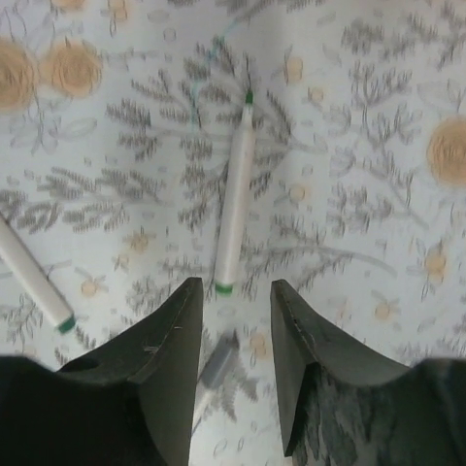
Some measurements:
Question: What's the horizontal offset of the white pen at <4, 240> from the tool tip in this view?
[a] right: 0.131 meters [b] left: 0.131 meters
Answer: b

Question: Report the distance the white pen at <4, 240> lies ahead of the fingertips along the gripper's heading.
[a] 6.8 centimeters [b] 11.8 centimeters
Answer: a

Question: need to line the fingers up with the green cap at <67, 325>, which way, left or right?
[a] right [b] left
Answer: b

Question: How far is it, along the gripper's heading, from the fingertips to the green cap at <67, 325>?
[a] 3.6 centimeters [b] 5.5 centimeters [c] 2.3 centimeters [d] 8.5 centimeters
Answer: a

